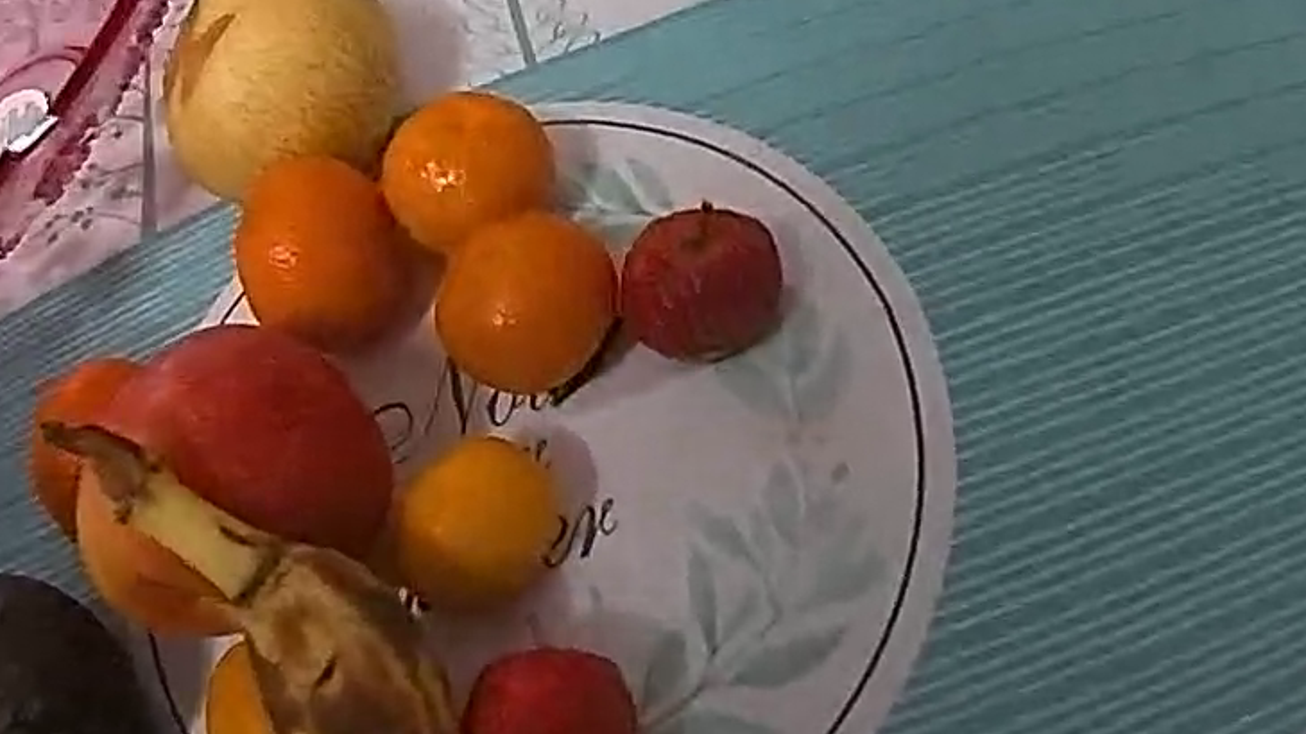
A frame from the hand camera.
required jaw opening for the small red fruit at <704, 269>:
34 millimeters
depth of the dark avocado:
182 millimeters
